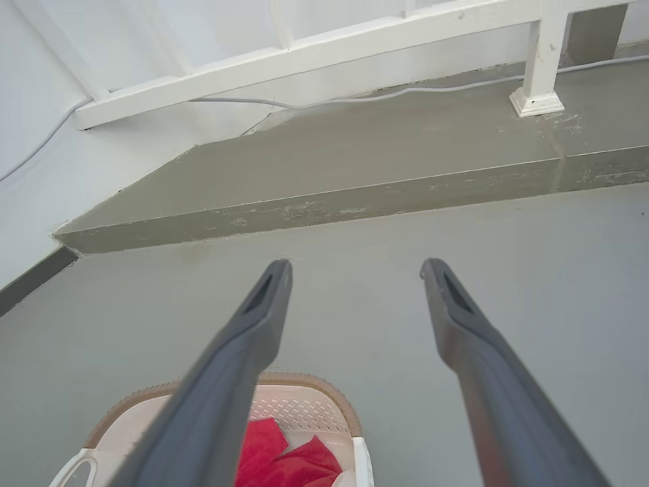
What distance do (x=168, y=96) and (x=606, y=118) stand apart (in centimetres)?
76.4

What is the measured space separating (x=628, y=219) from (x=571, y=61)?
1.273 ft

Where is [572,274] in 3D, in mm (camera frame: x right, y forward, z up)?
(342, 434, -43)

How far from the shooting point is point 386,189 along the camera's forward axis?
0.567 metres

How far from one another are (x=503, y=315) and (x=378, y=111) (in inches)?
19.44

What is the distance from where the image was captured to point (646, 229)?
1.441 ft

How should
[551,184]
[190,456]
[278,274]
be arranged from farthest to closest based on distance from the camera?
[551,184] → [278,274] → [190,456]

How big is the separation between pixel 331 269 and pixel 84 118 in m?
0.590

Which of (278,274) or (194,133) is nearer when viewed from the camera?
(278,274)

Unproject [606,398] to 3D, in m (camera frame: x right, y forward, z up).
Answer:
(0.309, 0.339, -0.171)

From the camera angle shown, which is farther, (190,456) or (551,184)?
(551,184)

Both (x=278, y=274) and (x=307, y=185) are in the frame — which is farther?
(x=307, y=185)

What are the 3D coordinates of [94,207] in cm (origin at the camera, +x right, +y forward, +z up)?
(-54.0, 80.4, 8.5)

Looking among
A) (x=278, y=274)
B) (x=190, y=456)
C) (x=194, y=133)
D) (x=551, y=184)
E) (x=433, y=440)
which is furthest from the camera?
(x=194, y=133)

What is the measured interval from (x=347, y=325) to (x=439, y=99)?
507mm

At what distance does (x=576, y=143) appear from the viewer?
0.489 metres

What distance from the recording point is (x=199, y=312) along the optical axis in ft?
1.975

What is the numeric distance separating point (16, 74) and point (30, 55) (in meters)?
0.044

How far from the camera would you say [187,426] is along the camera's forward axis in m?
0.063

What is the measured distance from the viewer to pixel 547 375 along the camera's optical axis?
0.372m

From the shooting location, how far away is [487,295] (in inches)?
17.92

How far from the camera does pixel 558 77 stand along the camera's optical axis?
60.7 centimetres

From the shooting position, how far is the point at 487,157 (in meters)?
0.527
